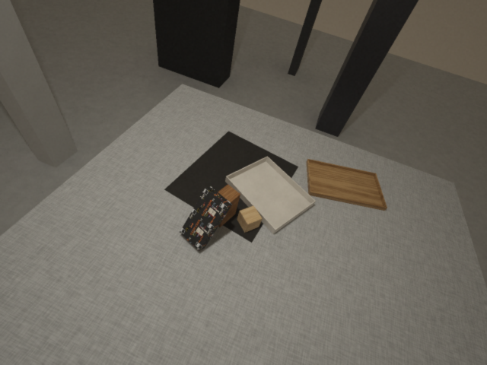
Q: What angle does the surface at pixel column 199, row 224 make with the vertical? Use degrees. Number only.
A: 36
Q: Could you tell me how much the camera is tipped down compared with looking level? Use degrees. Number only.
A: 49
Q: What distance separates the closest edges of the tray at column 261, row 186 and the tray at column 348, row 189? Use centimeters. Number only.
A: 2.1
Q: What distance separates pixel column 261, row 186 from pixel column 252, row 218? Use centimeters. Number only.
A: 16.3
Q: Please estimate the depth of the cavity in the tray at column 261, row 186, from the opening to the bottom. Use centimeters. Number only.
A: 2.2
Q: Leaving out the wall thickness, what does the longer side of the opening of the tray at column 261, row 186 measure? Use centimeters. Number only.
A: 22.0
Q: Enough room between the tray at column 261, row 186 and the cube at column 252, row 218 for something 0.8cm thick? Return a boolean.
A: True
